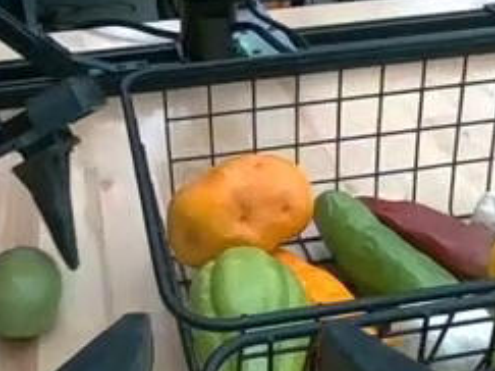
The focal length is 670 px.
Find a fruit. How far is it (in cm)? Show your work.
Pixel: (23, 290)
Endpoints: (21, 247), (21, 339)
Size in the image = 339 - 247 = 92 px
Actual size ≈ 5.4 cm
Distance from the camera = focal length · actual size / size in the image = 670 · 5.4 / 92 = 39.3 cm
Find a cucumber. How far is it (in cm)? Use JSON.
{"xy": [390, 255], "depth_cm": 37.5}
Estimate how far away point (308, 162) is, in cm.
54.9
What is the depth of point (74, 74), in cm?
63.6
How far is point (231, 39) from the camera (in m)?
0.649
